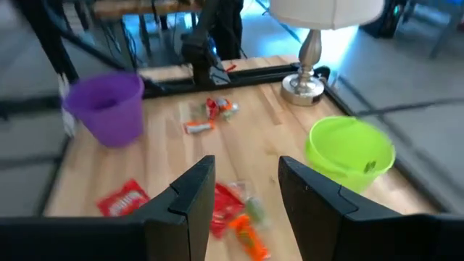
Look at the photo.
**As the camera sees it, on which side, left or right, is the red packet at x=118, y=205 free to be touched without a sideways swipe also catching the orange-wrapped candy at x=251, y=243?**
left

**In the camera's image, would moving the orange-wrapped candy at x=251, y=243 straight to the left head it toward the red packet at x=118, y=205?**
yes

